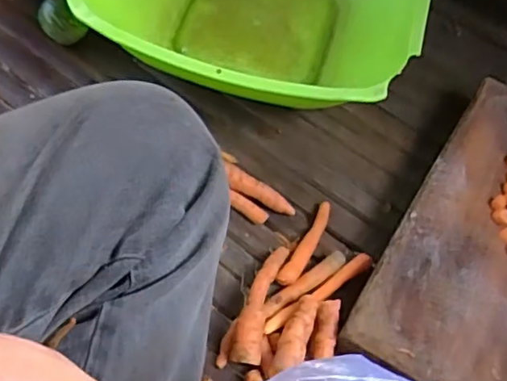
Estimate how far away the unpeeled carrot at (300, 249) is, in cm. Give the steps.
Endpoints: (330, 206), (280, 286)
Real span ≈ 7.6 cm
Apparent span = √((330 - 280)² + (286 - 206)²) = 94 px
Focal length ≈ 590 px
Distance = focal length × real span / apparent span = 590 × 7.6 / 94 = 47.7 cm
